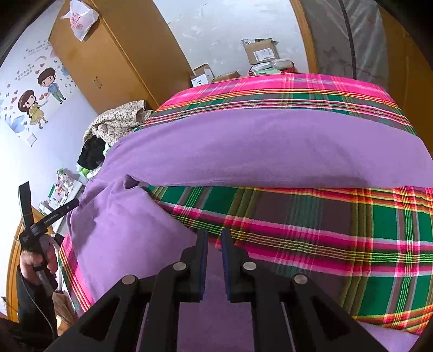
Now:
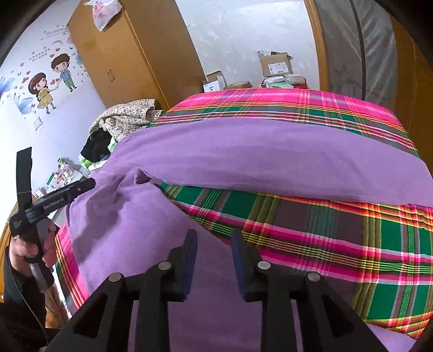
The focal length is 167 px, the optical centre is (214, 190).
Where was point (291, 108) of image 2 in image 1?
[274, 95]
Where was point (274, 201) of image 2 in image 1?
[253, 194]
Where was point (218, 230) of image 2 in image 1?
[199, 227]
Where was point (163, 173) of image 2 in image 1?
[149, 175]
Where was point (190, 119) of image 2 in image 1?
[176, 117]
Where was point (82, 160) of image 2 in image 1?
[79, 169]
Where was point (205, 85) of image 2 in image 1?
[193, 80]
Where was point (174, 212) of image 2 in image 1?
[160, 213]
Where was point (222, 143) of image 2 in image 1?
[202, 140]
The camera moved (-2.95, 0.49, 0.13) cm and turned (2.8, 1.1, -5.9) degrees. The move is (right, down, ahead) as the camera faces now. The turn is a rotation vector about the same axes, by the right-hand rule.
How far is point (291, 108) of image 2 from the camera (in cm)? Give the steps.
Match in image 1: (274, 95)
Lens distortion: too large to triangulate
Estimated depth ≈ 32.0 cm
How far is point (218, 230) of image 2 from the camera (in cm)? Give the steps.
Match in image 1: (199, 227)
Lens distortion: small
With the camera's turn undone = (199, 227) rotated by (-2.8, -1.1, 5.9) degrees = (191, 234)
Disparity in x = 191 - 218 = -27 px
Pixels from centre = 191 - 214 = -23 px
Depth = (focal length × move right - pixels from centre × move ahead) / disparity = (167 × (-2.95) - (-23) × 0.13) / (-27) = (-492.65 - (-2.99)) / (-27) = -489.66 / (-27) = 18.1 cm
